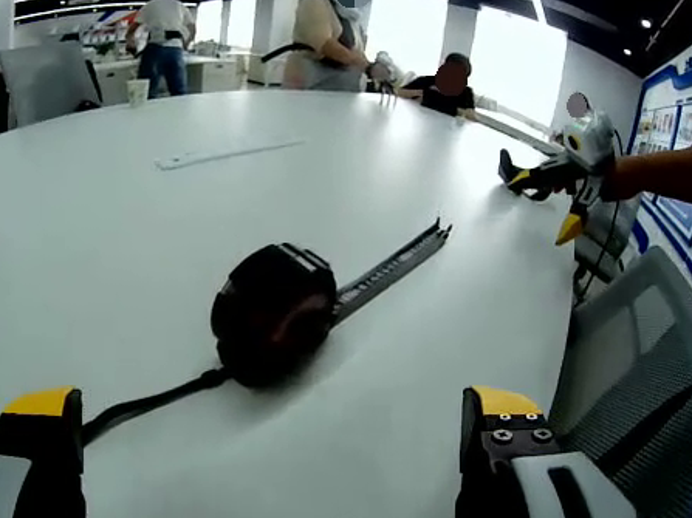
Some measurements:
Point column 37, row 255 is at a depth of 233 millimeters.
The case located at column 274, row 313 is at a depth of 174 millimeters.
The table located at column 328, row 152 is at a depth of 645 millimeters.
Point column 141, row 71 is at a depth of 2081 millimeters.
Point column 178, row 393 is at a depth of 184 millimeters.
